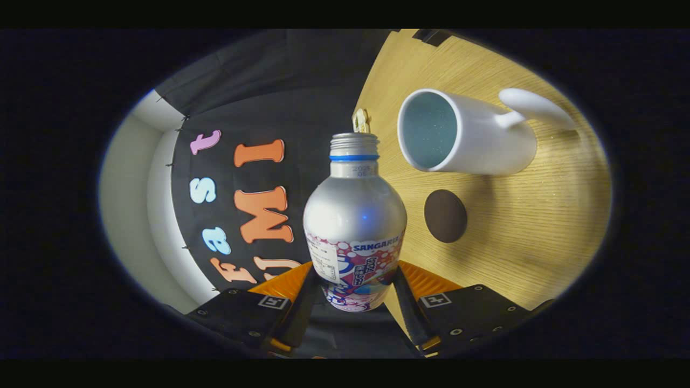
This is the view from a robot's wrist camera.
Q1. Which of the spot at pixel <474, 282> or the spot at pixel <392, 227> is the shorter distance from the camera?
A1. the spot at pixel <392, 227>

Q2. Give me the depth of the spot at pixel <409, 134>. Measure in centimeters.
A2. 10.1 cm

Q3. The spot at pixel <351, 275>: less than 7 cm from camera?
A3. no

